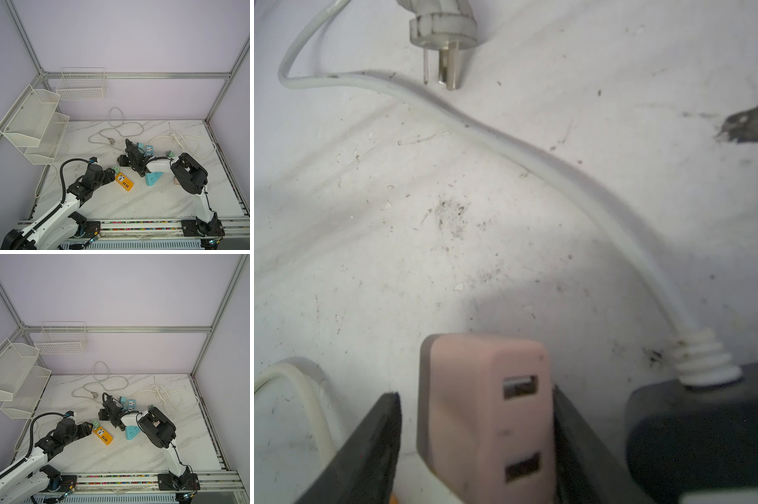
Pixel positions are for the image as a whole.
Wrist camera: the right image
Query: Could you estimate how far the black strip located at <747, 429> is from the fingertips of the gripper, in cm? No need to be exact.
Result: around 7cm
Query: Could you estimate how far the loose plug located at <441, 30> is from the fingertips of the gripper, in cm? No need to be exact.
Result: around 15cm
